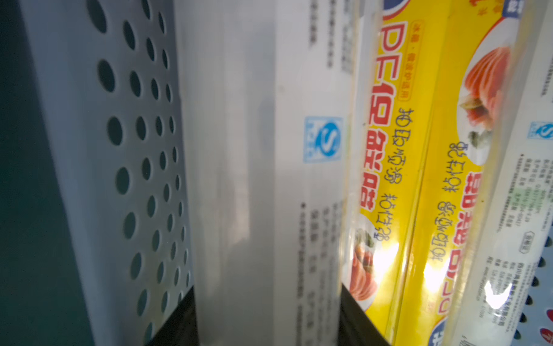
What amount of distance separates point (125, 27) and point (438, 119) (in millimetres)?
144

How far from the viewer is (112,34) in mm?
60

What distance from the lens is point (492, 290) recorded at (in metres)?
0.135

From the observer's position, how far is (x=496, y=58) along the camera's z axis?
0.103 m

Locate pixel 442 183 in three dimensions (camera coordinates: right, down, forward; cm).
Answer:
(9.3, 0.6, 11.9)

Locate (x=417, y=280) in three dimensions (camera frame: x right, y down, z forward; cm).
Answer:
(9.1, 6.5, 13.5)

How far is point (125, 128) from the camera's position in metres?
0.067

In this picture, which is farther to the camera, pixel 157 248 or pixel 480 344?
pixel 480 344

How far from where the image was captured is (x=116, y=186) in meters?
0.062

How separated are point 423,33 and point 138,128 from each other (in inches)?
5.00

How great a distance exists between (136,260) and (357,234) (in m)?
0.108

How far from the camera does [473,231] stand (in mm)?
131

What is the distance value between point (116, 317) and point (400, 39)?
151 millimetres

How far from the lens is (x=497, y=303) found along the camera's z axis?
0.446 feet

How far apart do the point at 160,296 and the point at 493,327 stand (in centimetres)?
20.7

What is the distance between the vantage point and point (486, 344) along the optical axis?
0.471 ft

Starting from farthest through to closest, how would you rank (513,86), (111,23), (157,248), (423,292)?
(423,292) → (513,86) → (157,248) → (111,23)

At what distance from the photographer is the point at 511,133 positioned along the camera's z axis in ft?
0.380

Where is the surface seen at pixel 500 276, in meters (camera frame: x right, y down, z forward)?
(0.140, 0.060, 0.132)

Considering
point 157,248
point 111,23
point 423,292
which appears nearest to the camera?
point 111,23

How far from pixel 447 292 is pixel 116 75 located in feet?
0.658

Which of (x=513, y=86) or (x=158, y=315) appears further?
(x=513, y=86)
